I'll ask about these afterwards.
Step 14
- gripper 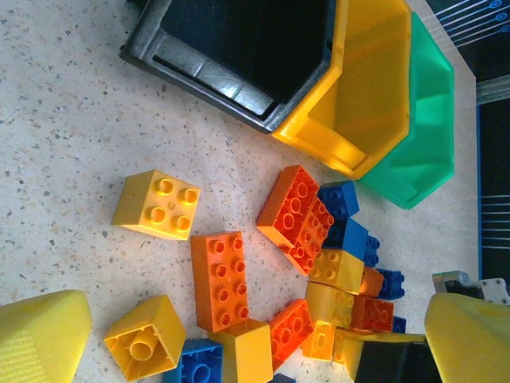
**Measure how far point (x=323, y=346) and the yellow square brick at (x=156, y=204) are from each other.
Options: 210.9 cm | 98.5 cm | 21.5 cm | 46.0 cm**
21.5 cm

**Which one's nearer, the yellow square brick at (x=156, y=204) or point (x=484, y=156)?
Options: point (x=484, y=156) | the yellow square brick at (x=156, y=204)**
the yellow square brick at (x=156, y=204)

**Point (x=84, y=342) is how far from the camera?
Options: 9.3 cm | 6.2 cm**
9.3 cm

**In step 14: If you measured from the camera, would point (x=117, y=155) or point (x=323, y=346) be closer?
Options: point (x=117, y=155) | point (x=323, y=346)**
point (x=117, y=155)

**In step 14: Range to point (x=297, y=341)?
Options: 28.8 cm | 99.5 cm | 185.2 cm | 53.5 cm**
28.8 cm

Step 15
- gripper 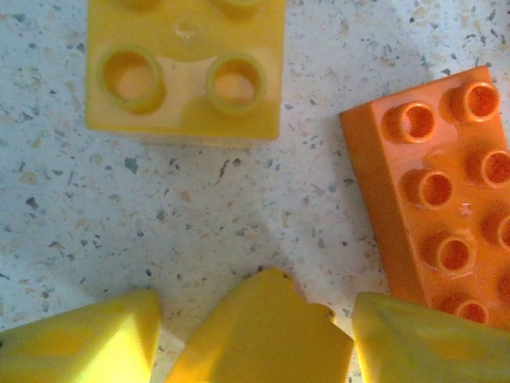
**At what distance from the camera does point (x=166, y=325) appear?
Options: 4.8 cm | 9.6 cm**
9.6 cm

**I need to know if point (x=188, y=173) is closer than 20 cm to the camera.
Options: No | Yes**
Yes

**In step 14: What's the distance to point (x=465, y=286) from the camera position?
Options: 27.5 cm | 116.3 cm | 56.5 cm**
27.5 cm

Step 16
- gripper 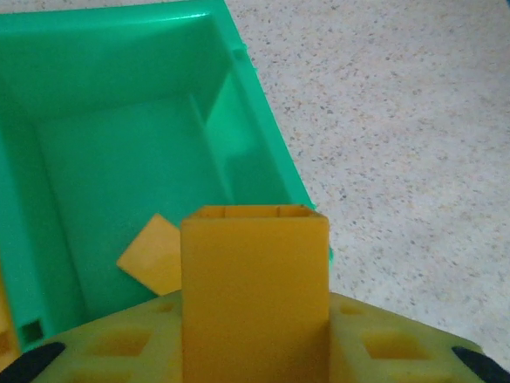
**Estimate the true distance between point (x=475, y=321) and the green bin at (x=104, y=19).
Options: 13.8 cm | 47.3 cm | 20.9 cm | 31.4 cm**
31.4 cm

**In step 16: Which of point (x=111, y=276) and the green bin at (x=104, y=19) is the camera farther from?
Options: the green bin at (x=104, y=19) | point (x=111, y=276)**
point (x=111, y=276)

